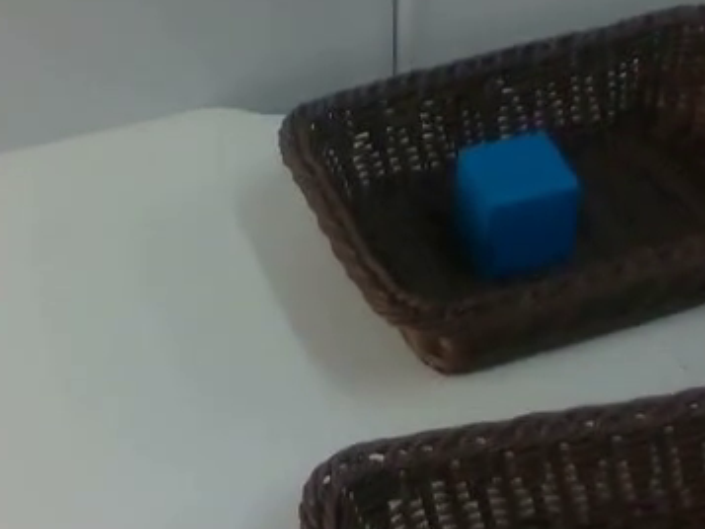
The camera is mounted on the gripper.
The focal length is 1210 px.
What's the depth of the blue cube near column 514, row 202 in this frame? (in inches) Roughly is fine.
around 24 in
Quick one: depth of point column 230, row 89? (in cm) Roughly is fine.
around 79 cm
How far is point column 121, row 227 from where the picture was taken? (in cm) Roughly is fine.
around 71 cm
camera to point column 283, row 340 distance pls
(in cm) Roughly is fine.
around 64 cm
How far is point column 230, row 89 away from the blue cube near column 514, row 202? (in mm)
around 256 mm
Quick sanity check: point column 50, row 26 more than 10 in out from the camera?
yep
